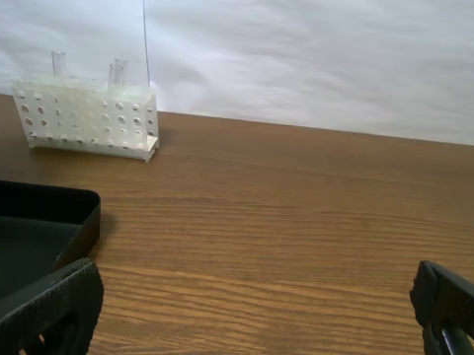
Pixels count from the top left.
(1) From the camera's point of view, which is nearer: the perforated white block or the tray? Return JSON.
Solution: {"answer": "tray"}
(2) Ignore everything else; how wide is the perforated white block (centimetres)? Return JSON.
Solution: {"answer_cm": 9.9}
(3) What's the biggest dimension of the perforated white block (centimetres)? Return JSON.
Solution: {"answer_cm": 18.9}
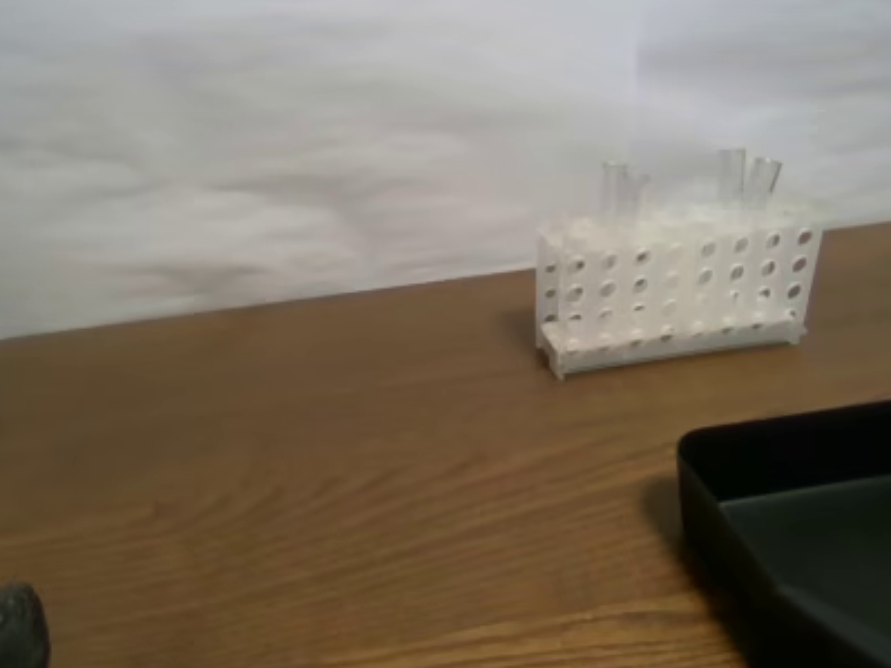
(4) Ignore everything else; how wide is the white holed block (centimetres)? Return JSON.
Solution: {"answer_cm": 9.8}
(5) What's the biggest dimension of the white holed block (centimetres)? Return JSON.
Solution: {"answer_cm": 18.7}
